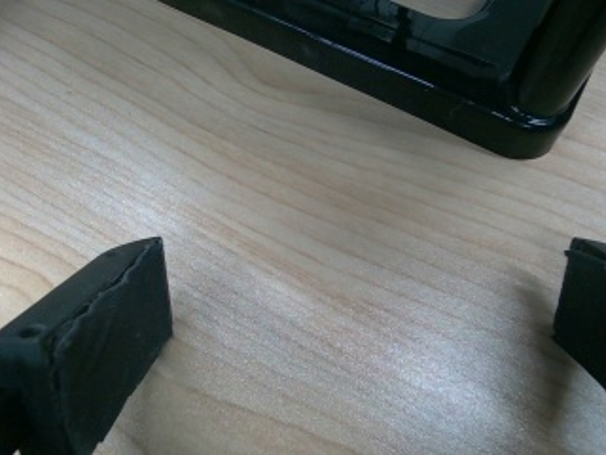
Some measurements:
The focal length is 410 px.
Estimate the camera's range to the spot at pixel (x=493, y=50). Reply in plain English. The camera is 11.5 centimeters from the spot at pixel (x=493, y=50).
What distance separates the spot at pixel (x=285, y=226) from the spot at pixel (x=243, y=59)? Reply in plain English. It comes to 6.4 centimeters.
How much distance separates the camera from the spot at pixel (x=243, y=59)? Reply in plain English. 13.8 centimeters from the camera.
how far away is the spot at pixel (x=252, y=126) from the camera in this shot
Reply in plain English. It's roughly 12.5 centimeters from the lens.
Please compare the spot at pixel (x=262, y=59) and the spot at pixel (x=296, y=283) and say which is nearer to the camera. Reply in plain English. The spot at pixel (x=296, y=283) is nearer the lens.
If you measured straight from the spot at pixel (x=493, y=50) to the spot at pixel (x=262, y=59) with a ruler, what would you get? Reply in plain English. Best guess: 7.2 centimeters.
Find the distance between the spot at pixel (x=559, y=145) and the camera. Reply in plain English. Depth: 11.5 centimeters.
